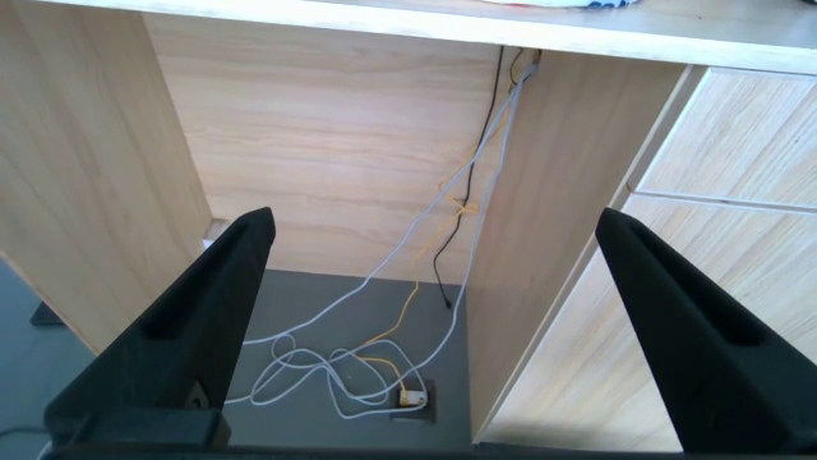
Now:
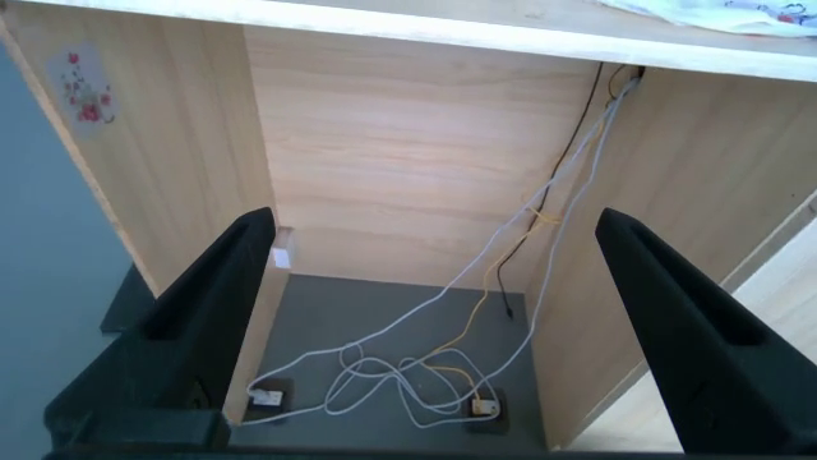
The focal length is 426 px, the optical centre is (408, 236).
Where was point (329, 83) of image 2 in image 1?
[237, 72]
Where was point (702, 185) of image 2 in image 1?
[568, 167]
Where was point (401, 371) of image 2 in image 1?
[331, 362]
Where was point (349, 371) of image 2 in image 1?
[278, 362]
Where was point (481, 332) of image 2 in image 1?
[417, 324]
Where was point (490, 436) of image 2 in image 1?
[417, 426]
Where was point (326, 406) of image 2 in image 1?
[251, 397]
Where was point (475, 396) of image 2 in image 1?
[401, 387]
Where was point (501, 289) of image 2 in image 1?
[437, 281]
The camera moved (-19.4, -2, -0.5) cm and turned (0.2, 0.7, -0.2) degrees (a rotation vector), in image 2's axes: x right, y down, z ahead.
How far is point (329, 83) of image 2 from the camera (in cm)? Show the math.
Same point in image 1: (237, 72)
Lens distortion: small
Without the rotation = (237, 72) rotated by (-0.2, -0.7, 0.2) degrees = (232, 72)
Disparity in x = 232 − 329 = -97 px
Pixels from centre = 232 − 408 = -176 px
Depth = (focal length × move right − pixels from centre × move ahead) ÷ disparity = (426 × (-19.4) − (-176) × (-0.5)) ÷ (-97) = (-8264.4 − 88) ÷ (-97) = -8352.4 ÷ (-97) = 86.1 cm
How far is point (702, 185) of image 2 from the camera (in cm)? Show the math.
Same point in image 1: (568, 167)
Lens distortion: small
Without the rotation = (568, 167) rotated by (-0.2, -0.7, 0.2) degrees = (562, 169)
Disparity in x = 562 − 702 = -140 px
Pixels from centre = 562 − 408 = 154 px
Depth = (focal length × move right − pixels from centre × move ahead) ÷ disparity = (426 × (-19.4) − 154 × (-0.5)) ÷ (-140) = (-8264.4 − (-77)) ÷ (-140) = -8187.4 ÷ (-140) = 58.5 cm
